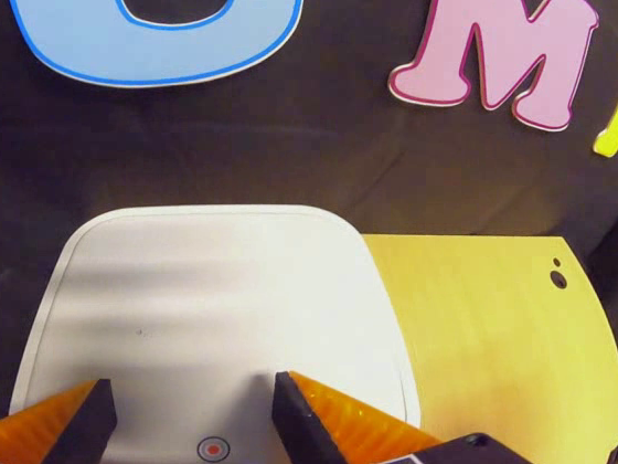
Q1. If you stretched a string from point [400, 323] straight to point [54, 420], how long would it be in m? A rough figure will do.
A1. 0.54

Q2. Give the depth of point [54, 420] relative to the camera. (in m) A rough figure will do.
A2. 0.08

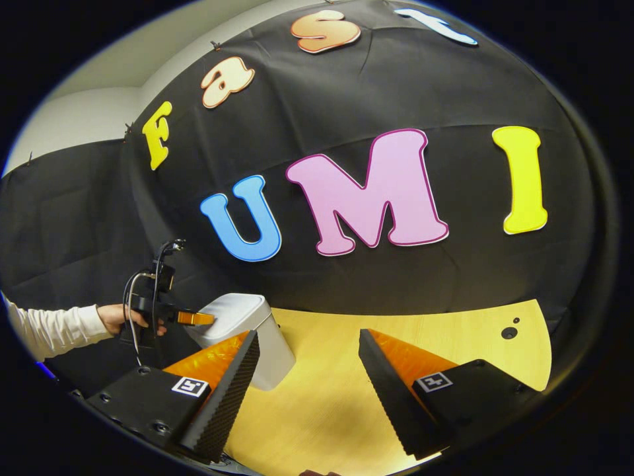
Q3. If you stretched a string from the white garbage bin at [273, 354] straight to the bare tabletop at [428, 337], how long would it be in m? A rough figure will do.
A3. 0.48

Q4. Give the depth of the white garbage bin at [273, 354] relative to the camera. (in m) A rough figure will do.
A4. 0.52

